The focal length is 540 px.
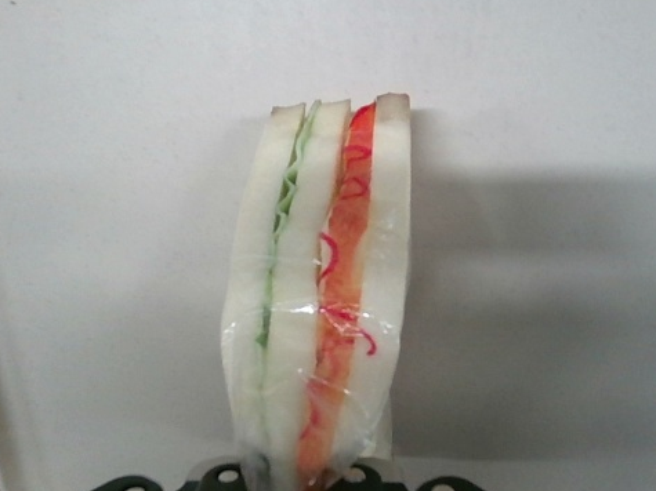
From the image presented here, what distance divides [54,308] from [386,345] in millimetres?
179

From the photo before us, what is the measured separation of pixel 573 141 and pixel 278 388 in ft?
0.463

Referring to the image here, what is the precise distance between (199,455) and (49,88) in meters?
0.178

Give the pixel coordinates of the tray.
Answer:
(593,131)

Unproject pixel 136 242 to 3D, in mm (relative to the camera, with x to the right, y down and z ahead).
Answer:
(-82, -1, 233)

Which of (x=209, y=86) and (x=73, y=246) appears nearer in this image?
(x=209, y=86)

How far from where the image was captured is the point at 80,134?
22.3 cm

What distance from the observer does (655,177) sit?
0.637 feet

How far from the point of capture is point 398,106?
0.185m

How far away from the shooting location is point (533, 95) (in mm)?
193

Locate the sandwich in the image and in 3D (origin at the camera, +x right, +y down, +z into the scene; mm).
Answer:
(323, 295), at (-1, 14, 143)

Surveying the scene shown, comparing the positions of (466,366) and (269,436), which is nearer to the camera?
(269,436)

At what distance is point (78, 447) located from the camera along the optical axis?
0.270 meters

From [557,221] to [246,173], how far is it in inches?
4.86

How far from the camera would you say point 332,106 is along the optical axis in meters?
0.191

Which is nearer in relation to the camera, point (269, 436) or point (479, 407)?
point (269, 436)

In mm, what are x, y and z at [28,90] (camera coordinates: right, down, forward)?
(-121, -63, 222)

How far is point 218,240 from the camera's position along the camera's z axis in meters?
0.227

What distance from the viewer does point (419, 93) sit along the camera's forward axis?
0.199 m
